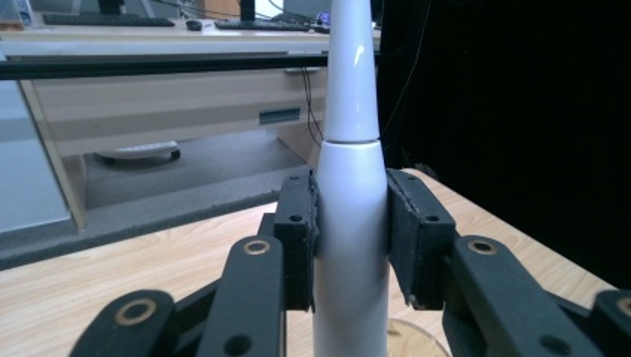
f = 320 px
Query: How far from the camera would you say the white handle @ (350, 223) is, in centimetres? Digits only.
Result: 9.3
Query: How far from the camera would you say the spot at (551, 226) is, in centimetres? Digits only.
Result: 93.3
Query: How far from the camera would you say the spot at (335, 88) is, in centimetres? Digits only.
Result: 9.4
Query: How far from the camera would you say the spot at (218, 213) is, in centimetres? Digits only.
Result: 141.3
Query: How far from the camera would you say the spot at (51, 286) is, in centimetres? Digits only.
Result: 35.8
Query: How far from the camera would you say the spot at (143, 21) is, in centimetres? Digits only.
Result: 128.8
